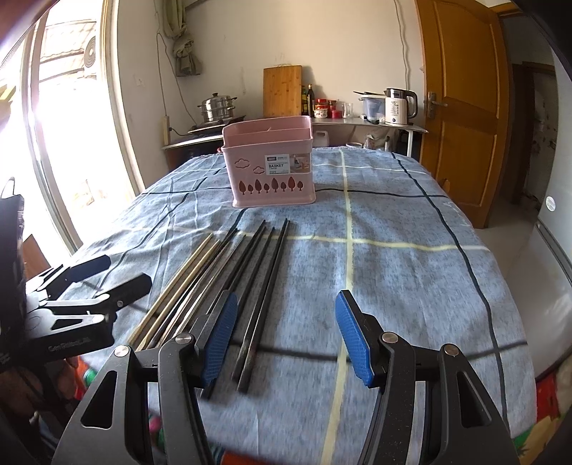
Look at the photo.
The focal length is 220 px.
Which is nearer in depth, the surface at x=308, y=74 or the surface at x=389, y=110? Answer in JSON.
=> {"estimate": "surface at x=389, y=110"}
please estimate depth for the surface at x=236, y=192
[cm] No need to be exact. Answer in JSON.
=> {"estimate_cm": 37}
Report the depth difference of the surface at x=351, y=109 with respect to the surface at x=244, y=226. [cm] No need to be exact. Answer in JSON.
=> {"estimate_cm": 105}
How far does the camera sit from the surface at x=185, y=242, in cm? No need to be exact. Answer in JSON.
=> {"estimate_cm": 30}
